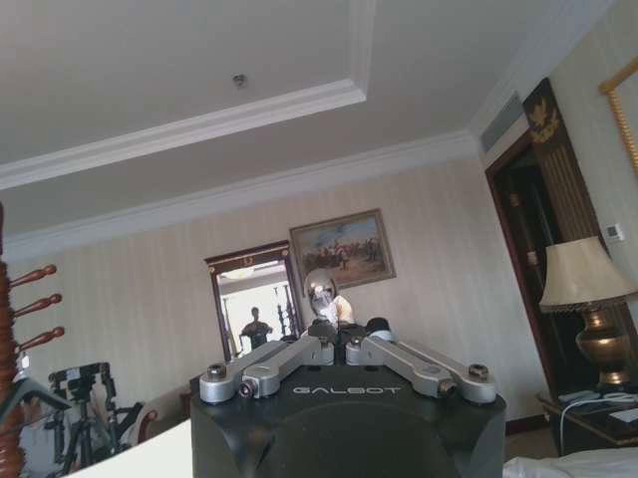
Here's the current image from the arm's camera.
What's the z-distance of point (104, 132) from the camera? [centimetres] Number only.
245.6
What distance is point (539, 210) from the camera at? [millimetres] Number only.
3111
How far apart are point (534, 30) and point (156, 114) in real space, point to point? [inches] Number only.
88.4
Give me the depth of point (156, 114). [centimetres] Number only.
237.1
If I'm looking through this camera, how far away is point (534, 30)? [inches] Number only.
85.3
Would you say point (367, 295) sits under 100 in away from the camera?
no
